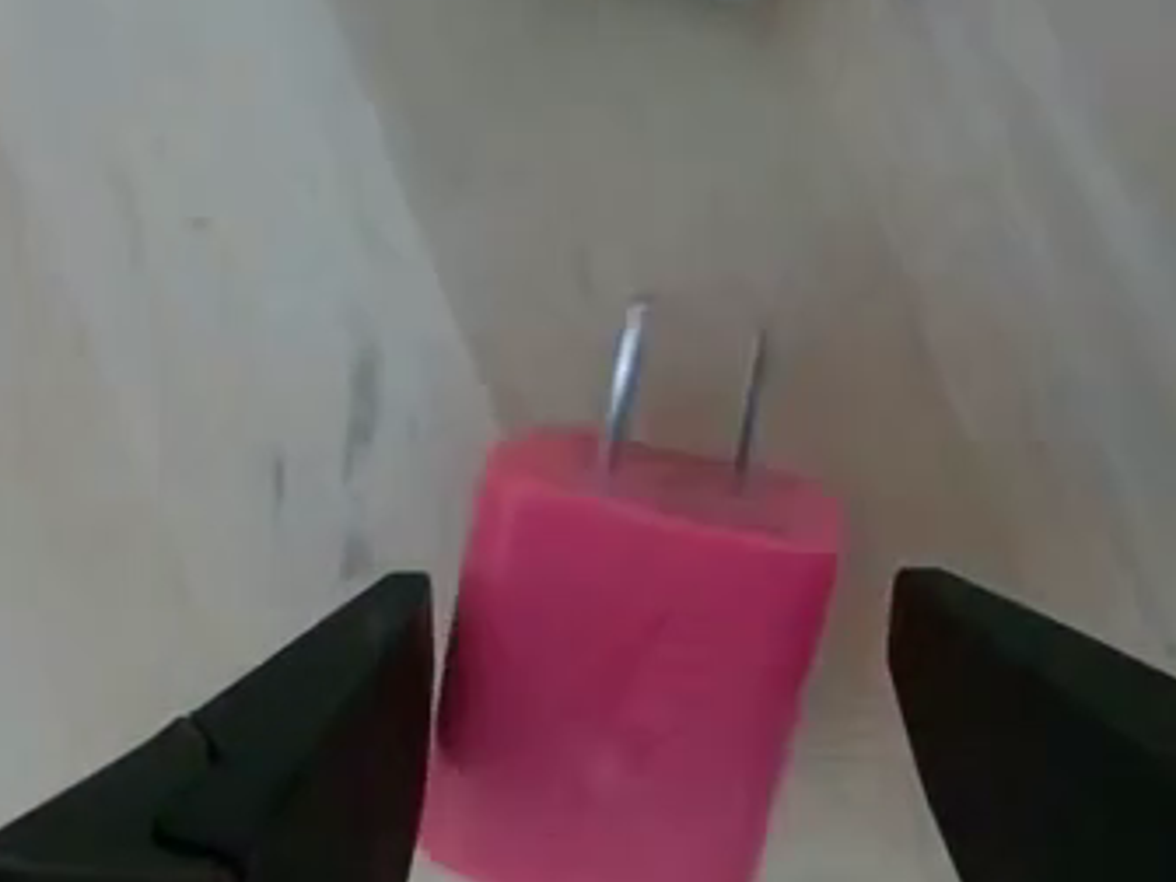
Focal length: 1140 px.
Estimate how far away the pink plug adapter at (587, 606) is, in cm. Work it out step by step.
Actual size ~ 2.9 cm
Edge pixels: (462, 573), (807, 666)
Size in pixels = sqrt((807 - 462)**2 + (666 - 573)**2) = 357 px
Distance from the camera = focal length * actual size / size in pixels = 1140 * 2.9 / 357 = 9.3 cm
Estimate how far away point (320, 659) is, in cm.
8.4
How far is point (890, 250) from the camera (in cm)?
12.3
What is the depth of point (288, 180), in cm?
13.7
